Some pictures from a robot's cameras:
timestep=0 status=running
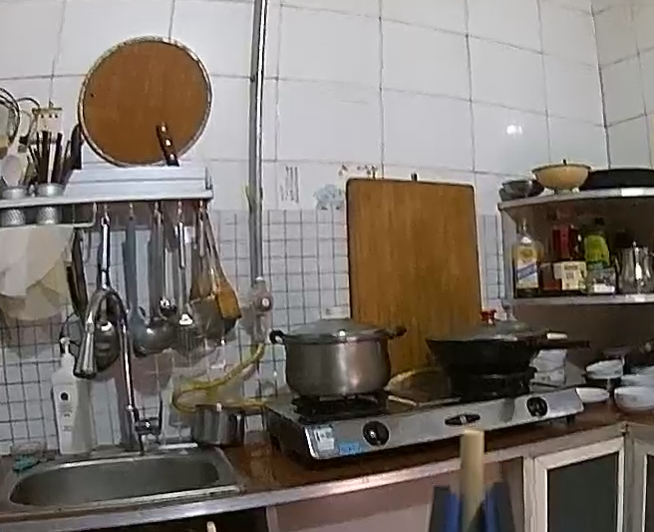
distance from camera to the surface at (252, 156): 1.7 m
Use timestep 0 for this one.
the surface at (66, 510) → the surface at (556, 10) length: 2.3 m
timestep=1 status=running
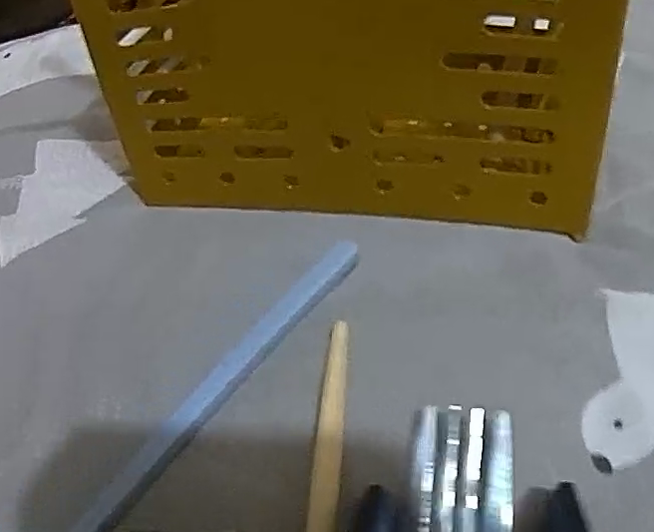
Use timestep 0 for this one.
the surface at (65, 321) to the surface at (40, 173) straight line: 0.4 m
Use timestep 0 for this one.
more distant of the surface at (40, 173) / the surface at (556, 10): the surface at (556, 10)
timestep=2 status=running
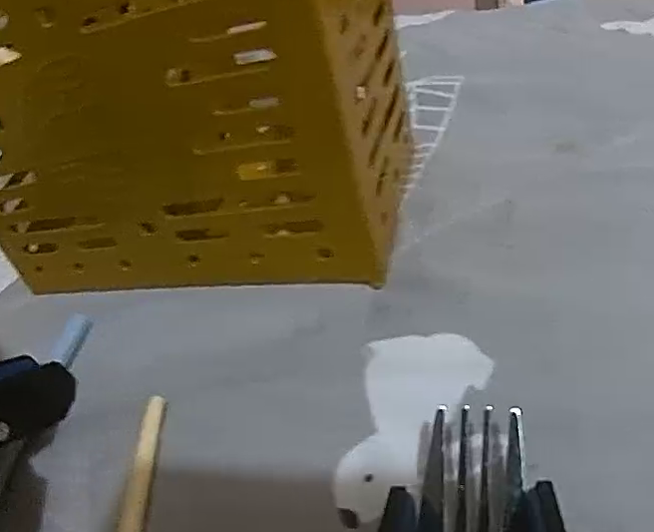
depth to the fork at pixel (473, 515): 0.1 m
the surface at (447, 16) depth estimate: 0.3 m
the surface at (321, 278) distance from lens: 0.2 m
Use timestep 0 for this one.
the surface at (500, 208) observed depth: 2.0 m
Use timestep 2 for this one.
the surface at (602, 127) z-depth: 0.2 m
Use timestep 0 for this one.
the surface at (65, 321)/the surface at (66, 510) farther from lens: the surface at (65, 321)
